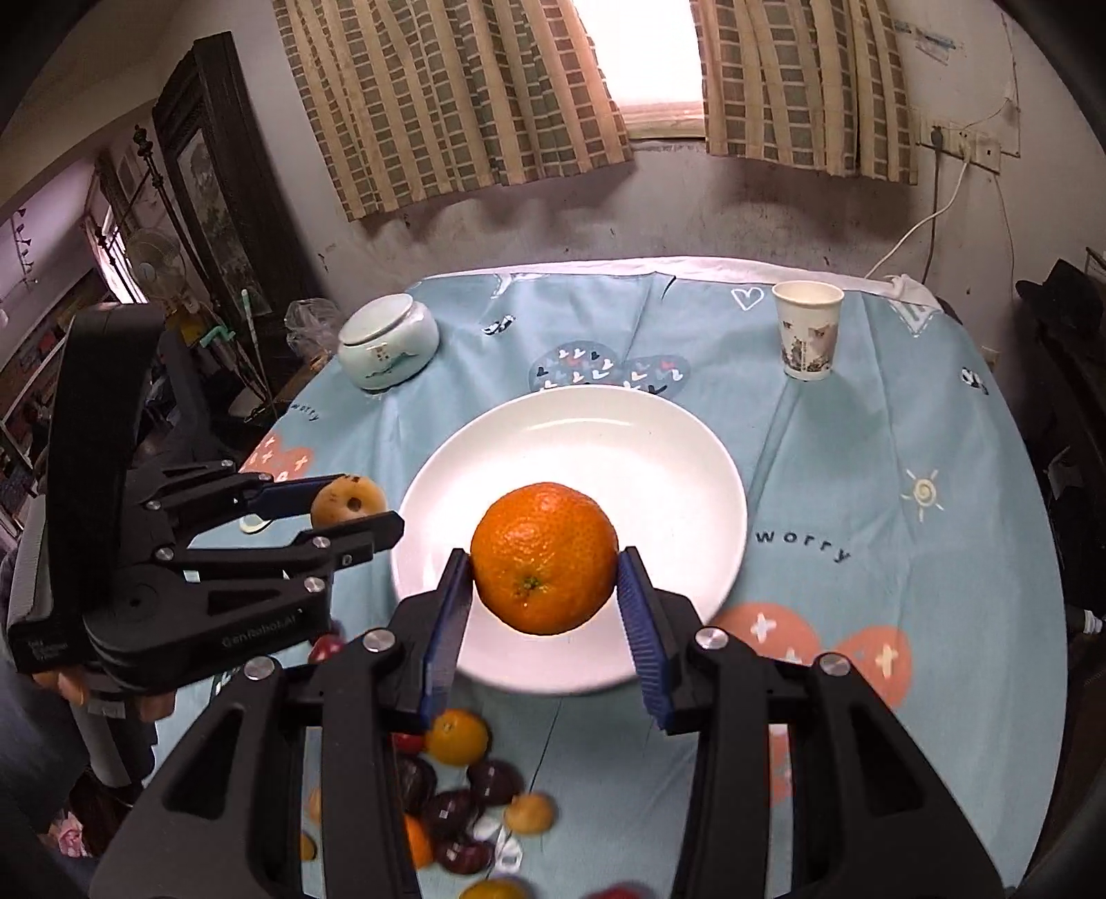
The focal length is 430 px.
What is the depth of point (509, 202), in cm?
100.4
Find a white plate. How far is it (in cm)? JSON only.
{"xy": [666, 482], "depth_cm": 31.1}
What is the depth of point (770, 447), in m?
0.311
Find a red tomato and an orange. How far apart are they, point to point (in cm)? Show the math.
Red tomato: pixel (408, 744), depth ≈ 20.7 cm
Orange: pixel (543, 554), depth ≈ 10.9 cm
Gap across the image ≈ 17.5 cm
Depth gap = 20.7 - 10.9 = 9.8 cm
Total distance = √(gap across the image² + depth gap²) = √(17.5² + 9.8²) = 20.1 cm
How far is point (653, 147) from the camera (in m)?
0.769
